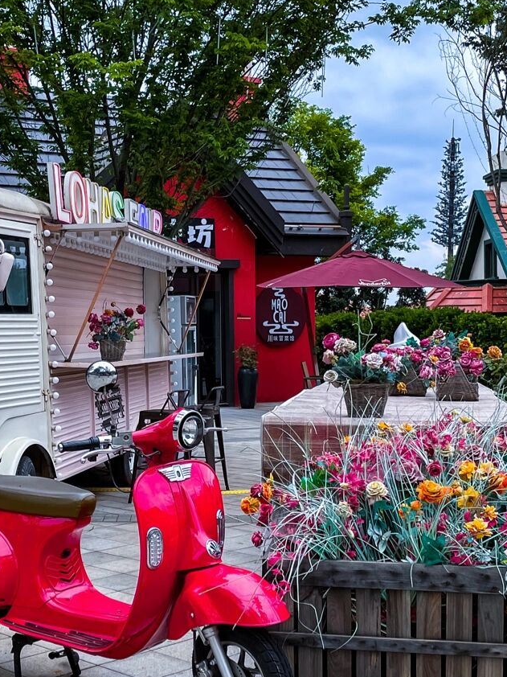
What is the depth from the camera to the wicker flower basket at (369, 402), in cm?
839.1
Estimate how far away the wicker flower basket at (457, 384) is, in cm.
903.9
